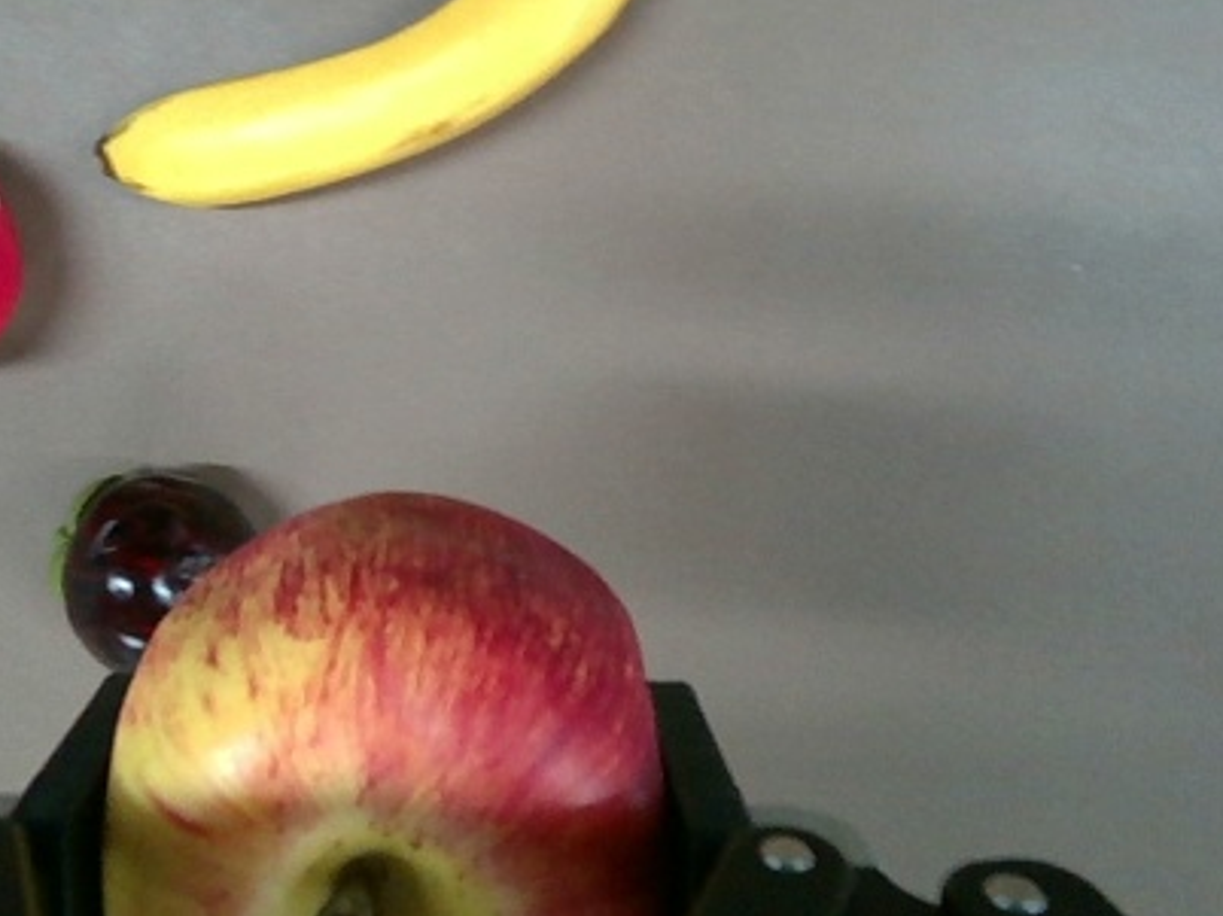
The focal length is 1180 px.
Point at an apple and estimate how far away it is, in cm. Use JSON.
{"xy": [384, 798], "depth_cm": 12.5}
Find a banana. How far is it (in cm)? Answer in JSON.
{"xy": [290, 129], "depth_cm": 33.3}
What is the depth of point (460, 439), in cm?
38.0
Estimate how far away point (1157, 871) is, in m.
0.387
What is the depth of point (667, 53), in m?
0.361
